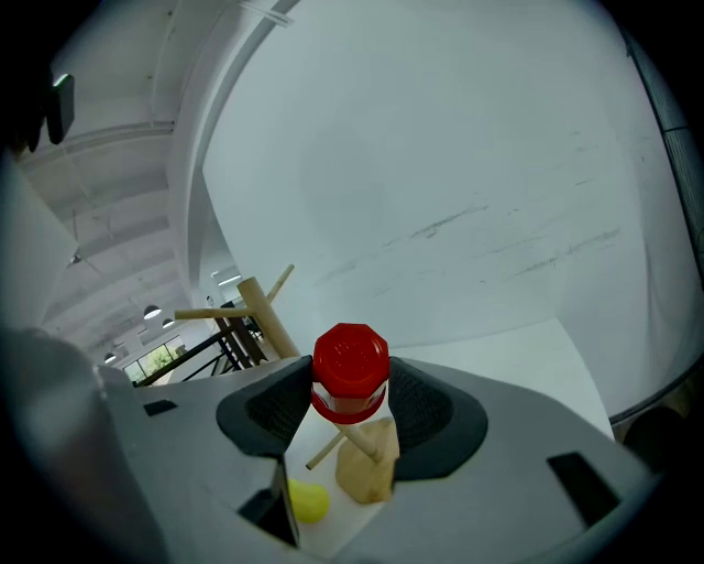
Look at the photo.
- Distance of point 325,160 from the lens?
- The camera is 370 mm from point 325,160.
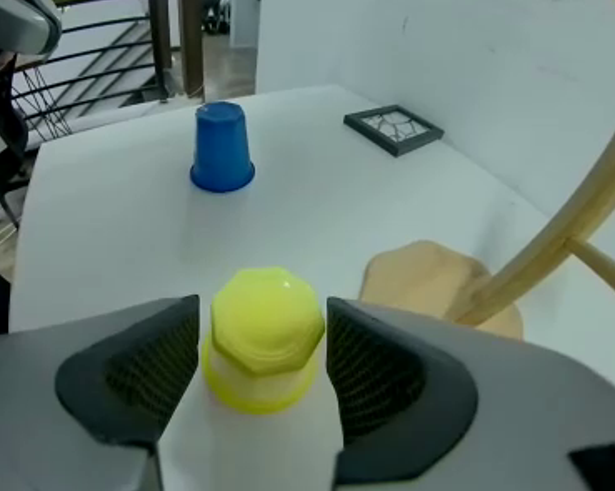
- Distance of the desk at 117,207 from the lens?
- The camera is 208 mm from the desk at 117,207.
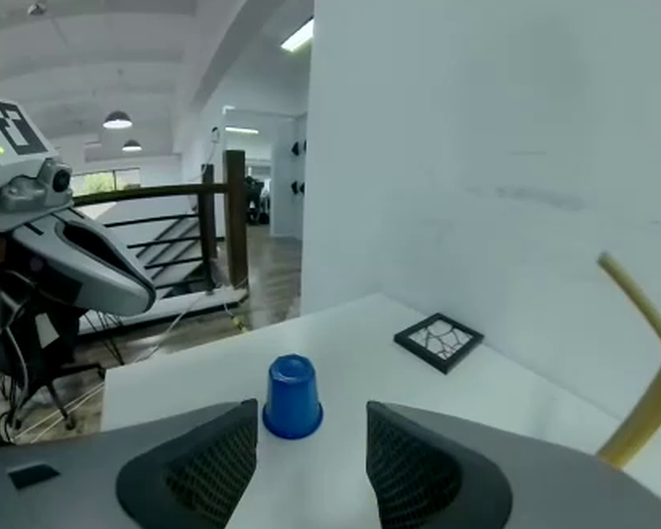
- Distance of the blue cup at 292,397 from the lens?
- The camera is 223 mm from the blue cup at 292,397.
